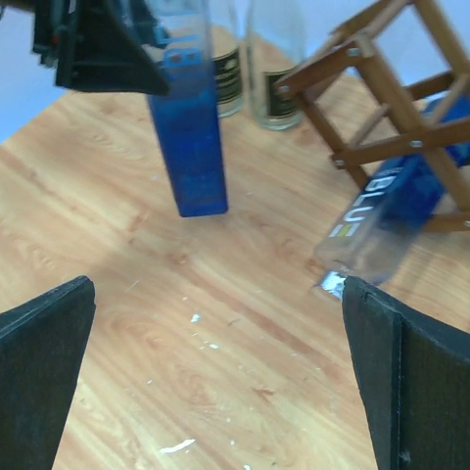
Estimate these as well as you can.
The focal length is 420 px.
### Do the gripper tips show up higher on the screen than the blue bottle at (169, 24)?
No.

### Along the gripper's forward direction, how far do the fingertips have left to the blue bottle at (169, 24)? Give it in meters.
Something like 0.247 m.

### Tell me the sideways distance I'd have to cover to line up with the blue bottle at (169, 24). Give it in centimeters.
It comes to 4.4 cm to the left.

